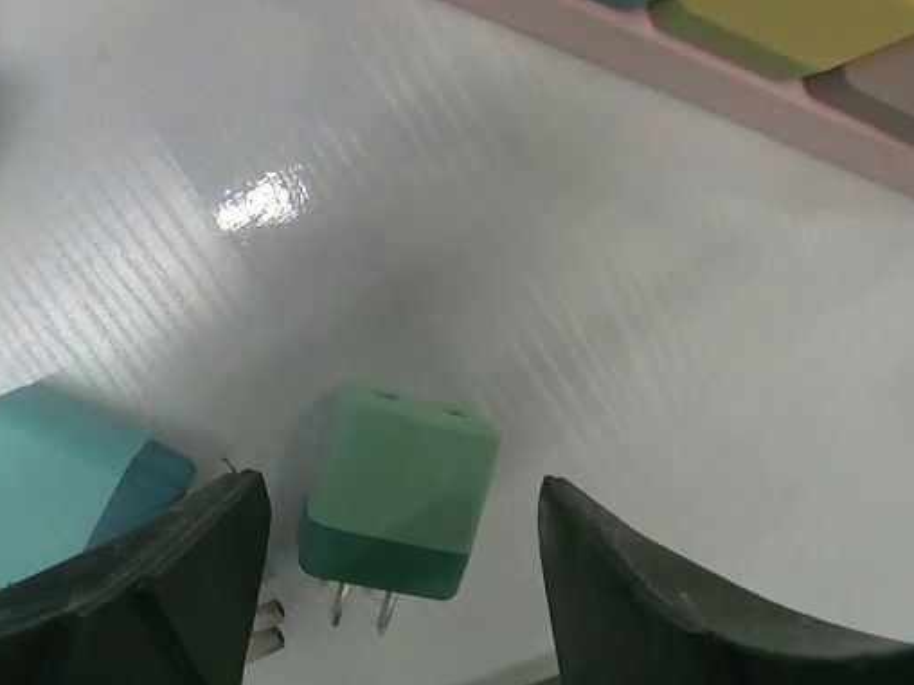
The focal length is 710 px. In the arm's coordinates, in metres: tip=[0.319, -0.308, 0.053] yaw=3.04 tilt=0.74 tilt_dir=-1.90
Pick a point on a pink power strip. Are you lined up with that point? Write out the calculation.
Pink power strip: pixel (623, 42)
Spot straight below the gripper: (389, 465)
Gap right in the image ~ 0.054 m
Gap up in the image ~ 0.097 m
Image right, in the arm's axes = (cos(yaw), sin(yaw)) = (cos(3.04), sin(3.04)) = (-0.995, 0.101)
Image up, in the arm's axes = (-sin(yaw), cos(yaw)) = (-0.101, -0.995)
Move = gap right * image right + gap up * image up = 0.054 * (-0.995, 0.101) + 0.097 * (-0.101, -0.995) = (-0.064, -0.091) m
New position = tip + move = (0.319, -0.308) + (-0.064, -0.091) = (0.255, -0.399) m
Distance to move = sqrt((-0.064)**2 + (-0.091)**2) = 0.111 m
Lined up (within 0.02 m)? 0.111 >= 0.02, so no
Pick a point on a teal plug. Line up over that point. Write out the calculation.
Teal plug: pixel (396, 500)
Spot straight below the gripper: (389, 465)
Gap right in the image ~ 0.002 m
Gap up in the image ~ -0.009 m
Image right, in the arm's axes = (cos(yaw), sin(yaw)) = (cos(3.04), sin(3.04)) = (-0.995, 0.101)
Image up, in the arm's axes = (-sin(yaw), cos(yaw)) = (-0.101, -0.995)
Move = gap right * image right + gap up * image up = 0.002 * (-0.995, 0.101) + (-0.009) * (-0.101, -0.995) = (-0.001, 0.009) m
New position = tip + move = (0.319, -0.308) + (-0.001, 0.009) = (0.318, -0.299) m
Distance to move = sqrt((-0.001)**2 + 0.009**2) = 0.009 m
Lined up before the move (within 0.02 m)? 0.009 < 0.02, so yes
